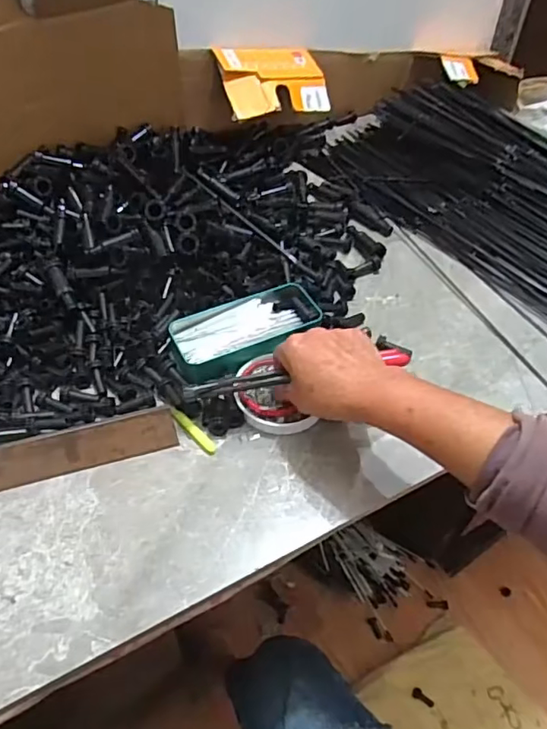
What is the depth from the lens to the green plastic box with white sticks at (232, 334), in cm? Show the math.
Opposite edges: (173, 357), (320, 308)
True span parallel to the image plane ≈ 16.0 cm
Span in pixels = √((320 − 173)² + (357 − 308)²) = 155 px
Focal length ≈ 550 px
Distance = focal length × true span / span in pixels = 550 × 16.0 / 155 = 56.8 cm
